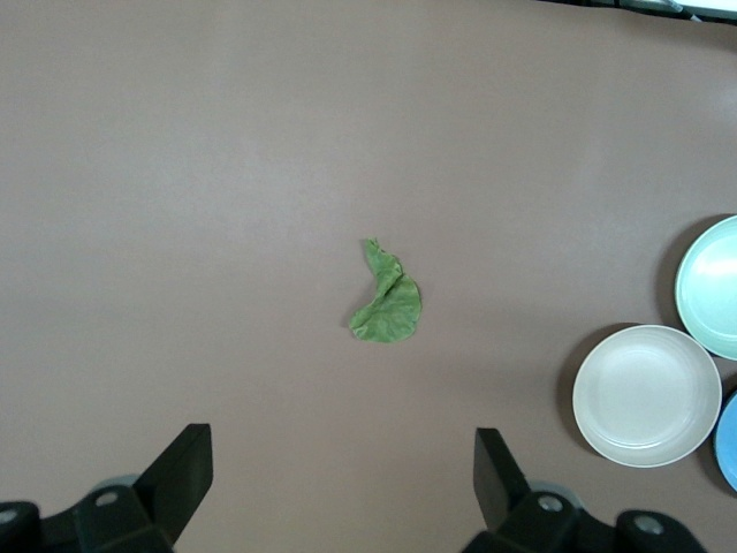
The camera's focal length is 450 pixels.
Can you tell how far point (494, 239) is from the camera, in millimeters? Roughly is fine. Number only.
614
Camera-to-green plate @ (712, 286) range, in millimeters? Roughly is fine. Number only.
599
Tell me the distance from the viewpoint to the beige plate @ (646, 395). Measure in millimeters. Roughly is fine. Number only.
615
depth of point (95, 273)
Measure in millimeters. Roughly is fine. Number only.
634
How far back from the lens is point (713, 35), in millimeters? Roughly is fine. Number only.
586
